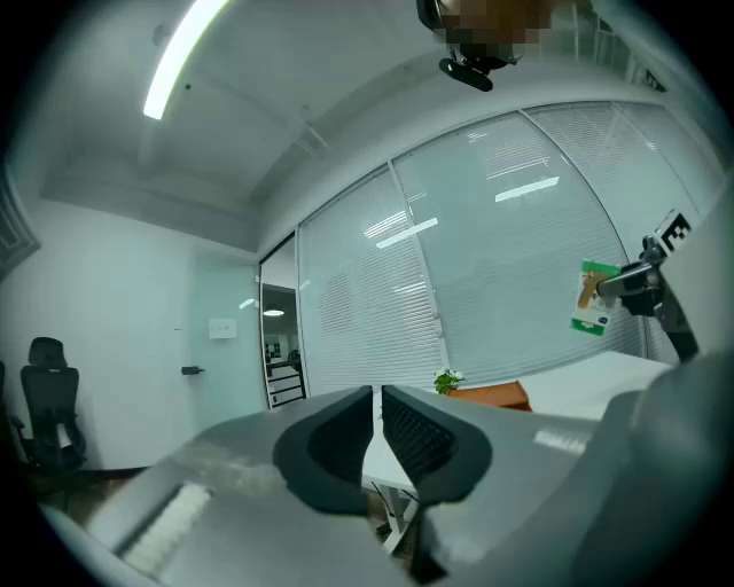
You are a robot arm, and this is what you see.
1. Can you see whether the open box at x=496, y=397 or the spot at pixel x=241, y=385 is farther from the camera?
spot at pixel x=241, y=385
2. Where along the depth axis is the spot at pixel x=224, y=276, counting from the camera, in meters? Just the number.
1.674
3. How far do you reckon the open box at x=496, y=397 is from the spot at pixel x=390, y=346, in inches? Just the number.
24.2
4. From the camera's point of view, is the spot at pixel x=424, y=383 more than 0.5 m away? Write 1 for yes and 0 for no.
1
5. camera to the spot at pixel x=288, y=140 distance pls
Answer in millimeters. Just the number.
1395
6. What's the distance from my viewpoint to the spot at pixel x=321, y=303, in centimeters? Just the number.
130.9
